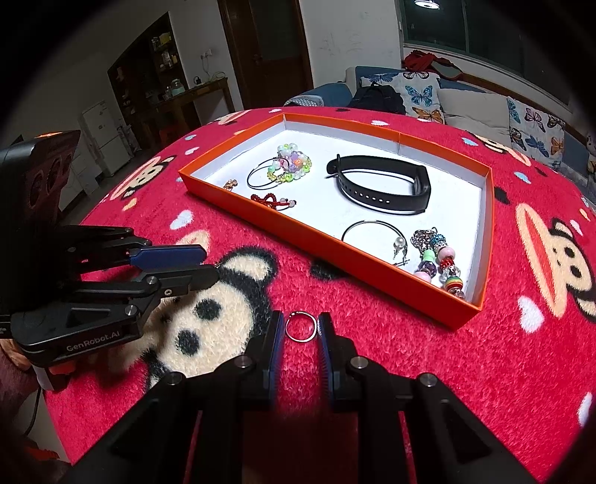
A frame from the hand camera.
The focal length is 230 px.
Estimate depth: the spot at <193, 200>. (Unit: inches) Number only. 9.2
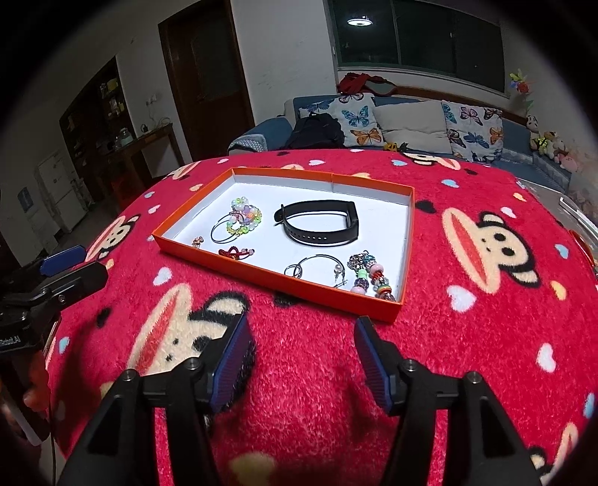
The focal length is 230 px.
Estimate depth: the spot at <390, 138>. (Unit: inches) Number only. 55.3
